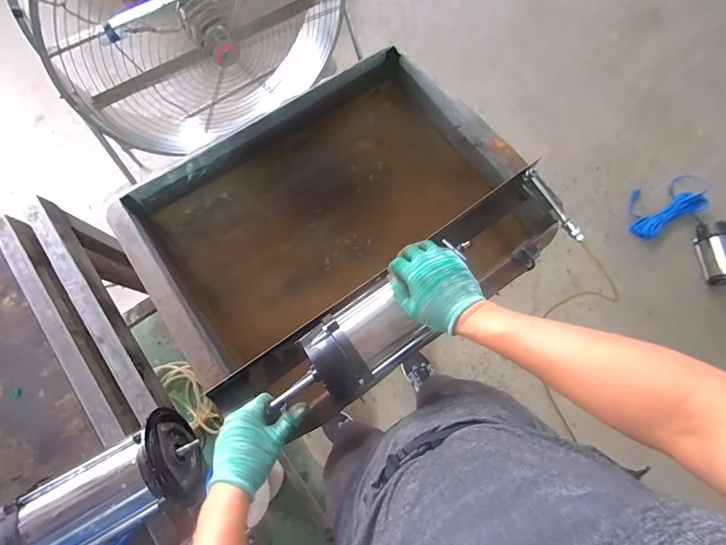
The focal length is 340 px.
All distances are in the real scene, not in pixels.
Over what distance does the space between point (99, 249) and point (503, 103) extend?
1.781m

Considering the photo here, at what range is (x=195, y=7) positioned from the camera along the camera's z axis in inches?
33.58

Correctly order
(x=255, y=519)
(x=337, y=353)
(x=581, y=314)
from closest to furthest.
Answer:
(x=337, y=353) → (x=255, y=519) → (x=581, y=314)

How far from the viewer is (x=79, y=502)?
1.457 ft

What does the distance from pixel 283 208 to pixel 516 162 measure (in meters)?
0.544

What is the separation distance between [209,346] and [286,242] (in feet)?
1.071

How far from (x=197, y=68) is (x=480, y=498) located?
3.677 feet

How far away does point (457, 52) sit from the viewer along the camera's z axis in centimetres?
179.3

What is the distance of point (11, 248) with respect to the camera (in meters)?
0.626

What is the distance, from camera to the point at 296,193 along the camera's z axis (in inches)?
34.04

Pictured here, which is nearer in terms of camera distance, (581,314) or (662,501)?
(662,501)

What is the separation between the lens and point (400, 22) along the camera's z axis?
1.720 metres

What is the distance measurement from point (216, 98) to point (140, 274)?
25.02 inches

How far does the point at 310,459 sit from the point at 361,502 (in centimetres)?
94.1

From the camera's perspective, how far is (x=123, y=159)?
141.9 cm

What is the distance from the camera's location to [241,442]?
437 millimetres

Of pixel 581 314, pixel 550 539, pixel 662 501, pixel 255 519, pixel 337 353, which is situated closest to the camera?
pixel 662 501

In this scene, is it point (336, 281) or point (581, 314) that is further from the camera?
point (581, 314)

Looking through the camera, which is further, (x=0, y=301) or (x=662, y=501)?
(x=0, y=301)

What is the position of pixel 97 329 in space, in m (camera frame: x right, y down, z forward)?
(-0.477, 0.101, 0.598)

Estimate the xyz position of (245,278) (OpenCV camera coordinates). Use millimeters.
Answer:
(-282, 14, 811)

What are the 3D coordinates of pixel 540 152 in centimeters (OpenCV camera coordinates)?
(84.7, -57.7, 166.5)

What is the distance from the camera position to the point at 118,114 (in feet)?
2.900
